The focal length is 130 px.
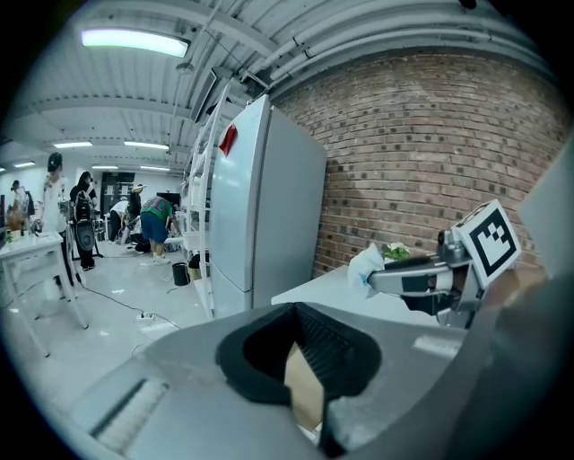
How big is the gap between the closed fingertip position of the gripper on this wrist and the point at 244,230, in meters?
0.43

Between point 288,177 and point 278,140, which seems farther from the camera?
point 288,177

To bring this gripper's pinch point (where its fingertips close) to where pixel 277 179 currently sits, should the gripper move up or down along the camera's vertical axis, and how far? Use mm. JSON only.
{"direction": "up", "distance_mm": 286}

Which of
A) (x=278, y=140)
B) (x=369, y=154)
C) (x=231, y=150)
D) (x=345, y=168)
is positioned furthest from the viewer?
(x=345, y=168)

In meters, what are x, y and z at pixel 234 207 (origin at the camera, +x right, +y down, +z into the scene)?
(-0.236, -0.106, 0.544)

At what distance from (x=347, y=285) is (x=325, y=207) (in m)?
0.55

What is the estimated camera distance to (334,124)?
2.678 feet

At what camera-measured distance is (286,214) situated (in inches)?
25.36

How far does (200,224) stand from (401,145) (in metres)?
1.32

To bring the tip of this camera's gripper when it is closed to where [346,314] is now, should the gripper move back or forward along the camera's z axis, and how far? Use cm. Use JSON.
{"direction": "back", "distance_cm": 2.9}

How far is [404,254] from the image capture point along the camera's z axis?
47.3cm

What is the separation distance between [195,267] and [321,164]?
120.1 cm

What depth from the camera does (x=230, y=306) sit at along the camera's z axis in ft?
2.12

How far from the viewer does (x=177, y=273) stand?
1.39 m

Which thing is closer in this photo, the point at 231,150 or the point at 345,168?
the point at 231,150

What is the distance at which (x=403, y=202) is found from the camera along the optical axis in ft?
1.94

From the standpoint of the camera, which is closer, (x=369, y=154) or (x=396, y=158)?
(x=396, y=158)

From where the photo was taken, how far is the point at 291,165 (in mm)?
606

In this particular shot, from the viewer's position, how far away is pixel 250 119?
1.541ft

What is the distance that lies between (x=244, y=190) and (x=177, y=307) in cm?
145.0

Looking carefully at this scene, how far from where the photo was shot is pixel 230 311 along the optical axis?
0.64m

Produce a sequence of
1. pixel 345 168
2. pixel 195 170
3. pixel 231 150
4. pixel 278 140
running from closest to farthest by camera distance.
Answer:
pixel 278 140 < pixel 231 150 < pixel 345 168 < pixel 195 170

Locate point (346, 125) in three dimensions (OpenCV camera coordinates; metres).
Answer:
(0.391, -0.749, 0.758)

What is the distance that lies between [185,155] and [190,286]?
177.92 inches

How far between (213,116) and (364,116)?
3.999ft

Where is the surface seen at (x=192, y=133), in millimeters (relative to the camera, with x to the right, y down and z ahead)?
(-2524, -2566, 2576)

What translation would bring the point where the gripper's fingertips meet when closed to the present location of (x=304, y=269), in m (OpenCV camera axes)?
(0.082, 0.179, 0.742)
